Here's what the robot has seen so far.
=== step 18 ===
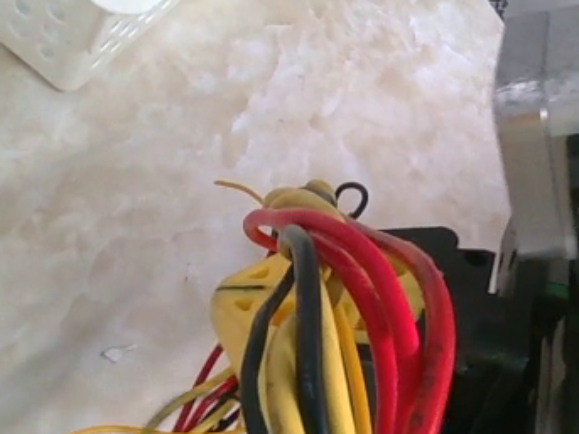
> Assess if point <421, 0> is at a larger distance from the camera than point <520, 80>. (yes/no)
Yes
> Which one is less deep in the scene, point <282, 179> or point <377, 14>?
Point <282, 179>
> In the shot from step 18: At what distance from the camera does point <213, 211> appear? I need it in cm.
35.9 centimeters
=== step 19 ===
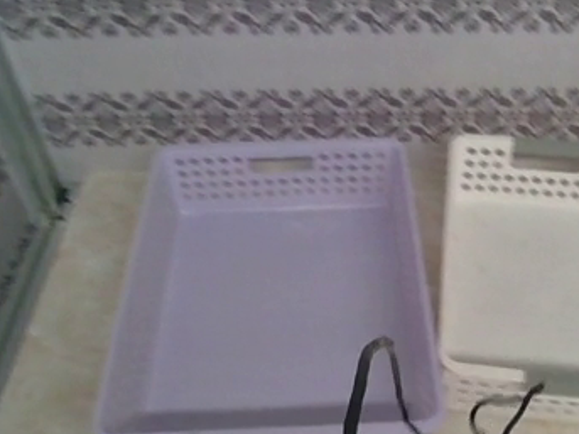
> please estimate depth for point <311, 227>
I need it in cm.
71.9 centimeters
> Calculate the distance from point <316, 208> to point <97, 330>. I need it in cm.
26.0 centimeters
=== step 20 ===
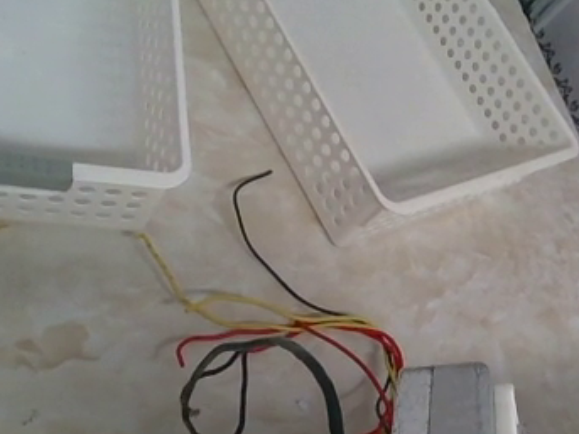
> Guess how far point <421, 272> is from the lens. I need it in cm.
54.5 centimeters
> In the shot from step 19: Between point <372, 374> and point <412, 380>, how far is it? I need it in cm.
3.9 centimeters
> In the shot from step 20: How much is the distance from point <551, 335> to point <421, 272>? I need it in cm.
14.3 centimeters
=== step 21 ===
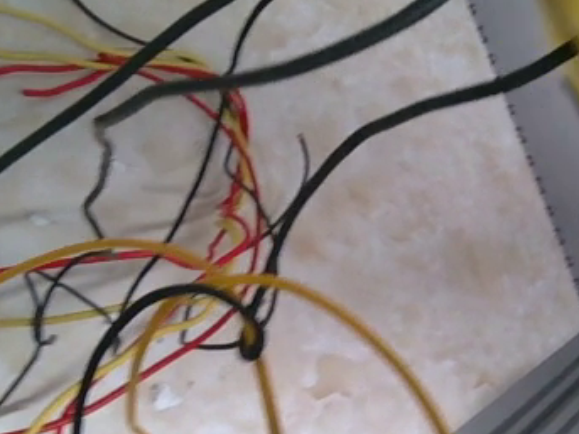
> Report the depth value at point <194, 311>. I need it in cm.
33.7 centimeters
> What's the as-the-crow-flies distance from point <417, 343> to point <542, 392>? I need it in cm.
16.7 centimeters
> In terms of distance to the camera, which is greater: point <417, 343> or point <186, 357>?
Point <417, 343>
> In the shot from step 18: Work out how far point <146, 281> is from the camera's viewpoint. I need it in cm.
32.6 centimeters
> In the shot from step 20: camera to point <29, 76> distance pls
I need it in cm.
47.8 centimeters
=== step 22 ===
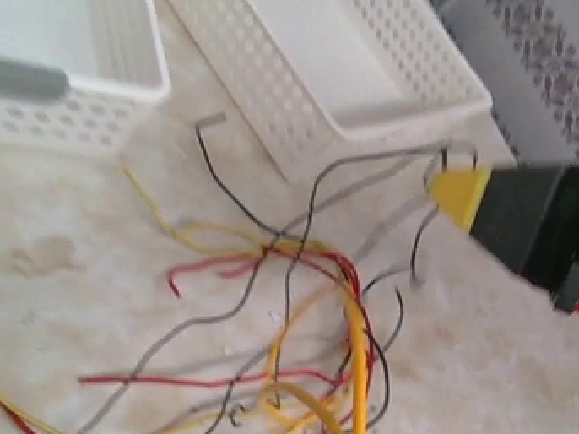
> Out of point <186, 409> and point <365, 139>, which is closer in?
Point <186, 409>
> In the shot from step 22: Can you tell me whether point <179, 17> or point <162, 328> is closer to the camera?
Point <162, 328>
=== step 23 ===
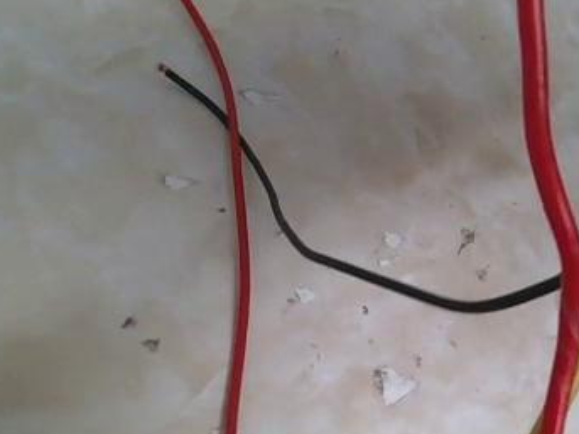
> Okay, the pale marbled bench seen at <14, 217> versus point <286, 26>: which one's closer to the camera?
The pale marbled bench seen at <14, 217>
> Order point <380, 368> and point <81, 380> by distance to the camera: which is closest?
Point <81, 380>
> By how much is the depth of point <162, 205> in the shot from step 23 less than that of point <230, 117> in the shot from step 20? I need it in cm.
32.8 centimeters
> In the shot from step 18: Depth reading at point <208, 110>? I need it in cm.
38.4 centimeters
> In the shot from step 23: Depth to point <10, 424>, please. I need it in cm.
16.3 centimeters
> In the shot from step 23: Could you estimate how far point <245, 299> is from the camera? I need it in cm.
20.9 centimeters
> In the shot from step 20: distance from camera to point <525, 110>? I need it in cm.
62.1 centimeters
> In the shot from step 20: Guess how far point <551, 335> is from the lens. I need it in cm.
57.3 centimeters
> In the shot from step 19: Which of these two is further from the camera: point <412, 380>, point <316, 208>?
Point <316, 208>
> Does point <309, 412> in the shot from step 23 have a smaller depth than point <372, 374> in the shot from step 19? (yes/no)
Yes
